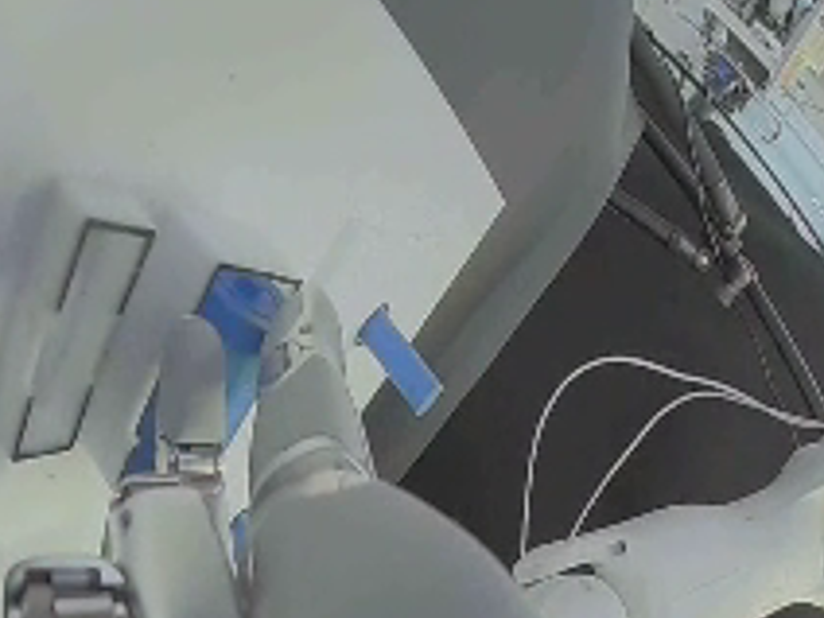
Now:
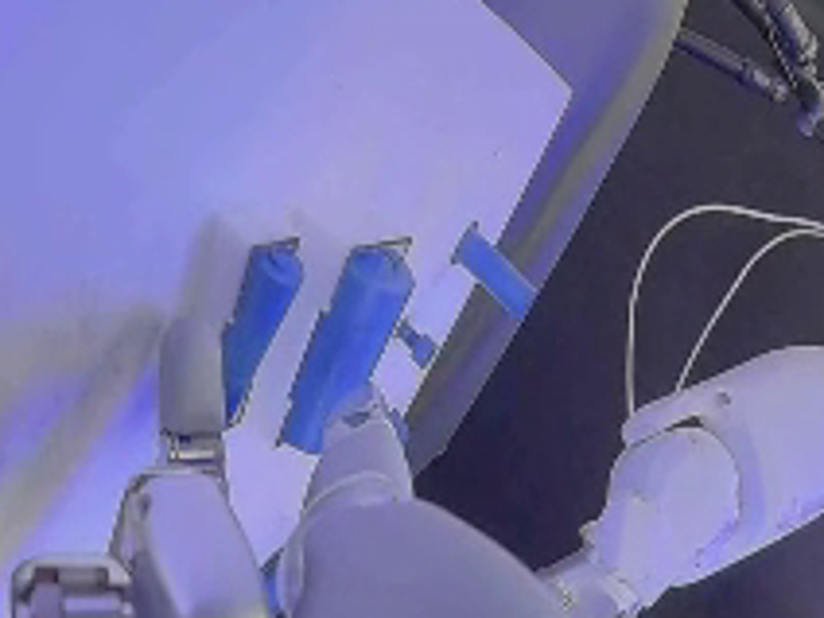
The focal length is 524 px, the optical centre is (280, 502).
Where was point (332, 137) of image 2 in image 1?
[222, 135]
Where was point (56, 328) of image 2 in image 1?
out of view
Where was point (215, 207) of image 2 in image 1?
[61, 169]
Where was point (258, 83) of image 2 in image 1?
[134, 26]
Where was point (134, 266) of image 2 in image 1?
out of view
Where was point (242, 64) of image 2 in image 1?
out of view
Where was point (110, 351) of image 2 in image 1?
out of view
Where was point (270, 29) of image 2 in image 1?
out of view
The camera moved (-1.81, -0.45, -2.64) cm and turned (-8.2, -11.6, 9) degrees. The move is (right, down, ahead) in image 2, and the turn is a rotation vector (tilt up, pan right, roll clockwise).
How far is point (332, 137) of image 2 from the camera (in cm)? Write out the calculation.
Same point in image 1: (222, 135)
Lens distortion: too large to triangulate
Estimated depth ≈ 13.0 cm
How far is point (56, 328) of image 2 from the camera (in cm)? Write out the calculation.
Same point in image 1: out of view, so can't triangulate
Estimated depth ≈ 10.1 cm
